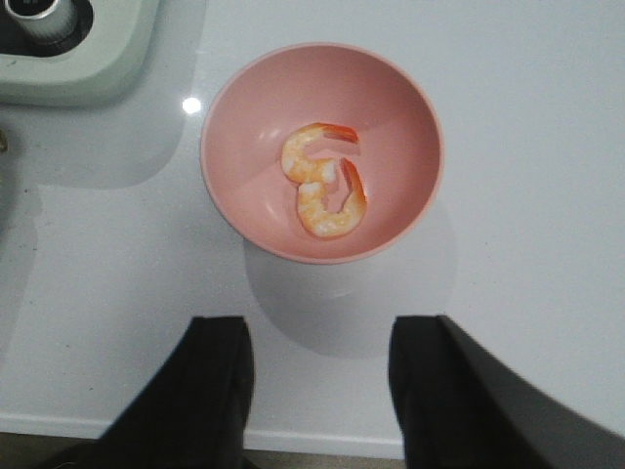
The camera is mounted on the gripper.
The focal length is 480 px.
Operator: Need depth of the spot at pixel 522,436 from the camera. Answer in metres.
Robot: About 0.07 metres
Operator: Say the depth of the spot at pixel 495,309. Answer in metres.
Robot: About 0.30 metres
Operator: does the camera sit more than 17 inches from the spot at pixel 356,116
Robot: No
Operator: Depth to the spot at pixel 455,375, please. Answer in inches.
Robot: About 4 inches
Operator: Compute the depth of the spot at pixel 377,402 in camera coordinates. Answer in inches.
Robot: About 11 inches
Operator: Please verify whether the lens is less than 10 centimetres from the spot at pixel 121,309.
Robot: No
